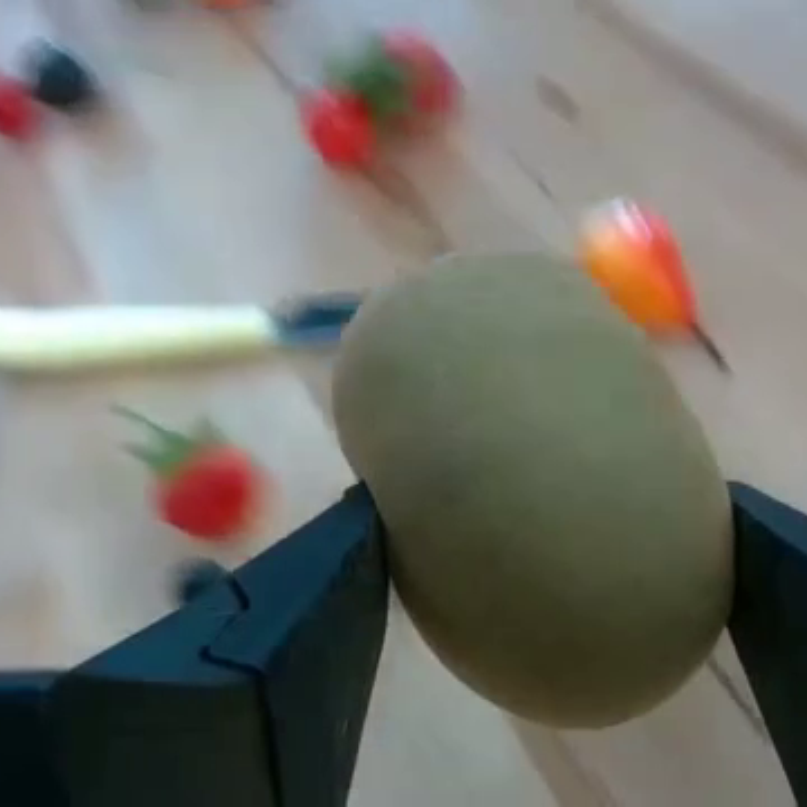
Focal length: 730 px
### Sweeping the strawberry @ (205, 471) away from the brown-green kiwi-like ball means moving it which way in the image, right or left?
Left

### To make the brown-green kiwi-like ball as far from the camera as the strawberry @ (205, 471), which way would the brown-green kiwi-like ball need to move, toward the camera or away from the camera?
Away from the camera

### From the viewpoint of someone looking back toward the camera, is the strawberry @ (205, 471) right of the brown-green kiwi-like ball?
Yes

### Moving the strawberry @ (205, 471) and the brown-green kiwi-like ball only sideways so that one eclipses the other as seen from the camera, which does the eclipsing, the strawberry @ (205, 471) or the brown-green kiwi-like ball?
The brown-green kiwi-like ball

